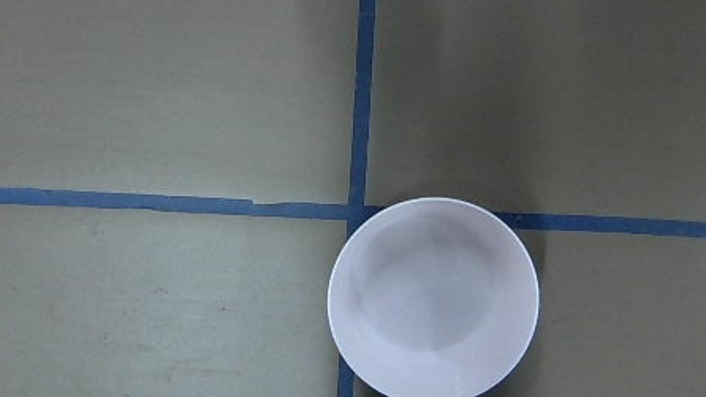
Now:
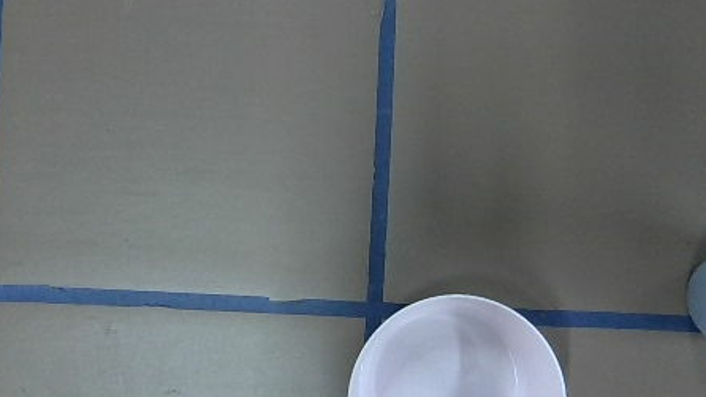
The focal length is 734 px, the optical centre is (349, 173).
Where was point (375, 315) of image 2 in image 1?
[356, 217]
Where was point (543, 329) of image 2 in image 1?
[520, 232]
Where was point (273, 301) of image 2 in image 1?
[256, 204]
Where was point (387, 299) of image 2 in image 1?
[367, 202]
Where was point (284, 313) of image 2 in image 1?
[267, 216]
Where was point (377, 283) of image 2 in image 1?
[358, 187]
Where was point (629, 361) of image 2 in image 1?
[603, 263]
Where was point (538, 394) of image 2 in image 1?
[513, 293]
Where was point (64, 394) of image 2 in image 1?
[54, 292]
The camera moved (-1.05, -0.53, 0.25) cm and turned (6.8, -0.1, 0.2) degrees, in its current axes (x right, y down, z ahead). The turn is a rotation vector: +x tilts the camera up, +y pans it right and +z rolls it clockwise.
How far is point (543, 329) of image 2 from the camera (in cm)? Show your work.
In image 1: (520, 232)
Lens distortion: small
Corrected for the turn = (520, 232) rotated by (-6.8, 0.1, -0.2) degrees = (525, 320)
Shift in x = 525 - 543 = -18 px
Pixels from centre = 525 - 349 = 176 px
Depth = (focal length × move right - pixels from centre × move ahead) / shift = (734 × (-1.05) - 176 × 0.25) / (-18) = (-770.7 - 44) / (-18) = -814.7 / (-18) = 45.3 cm
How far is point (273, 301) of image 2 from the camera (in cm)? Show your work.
In image 1: (256, 204)
Lens distortion: small
Corrected for the turn = (256, 204) rotated by (-6.8, 0.1, -0.2) degrees = (256, 292)
Shift in x = 256 - 273 = -17 px
Pixels from centre = 256 - 349 = -93 px
Depth = (focal length × move right - pixels from centre × move ahead) / shift = (734 × (-1.05) - (-93) × 0.25) / (-17) = (-770.7 - (-23.25)) / (-17) = -747.45 / (-17) = 44.0 cm
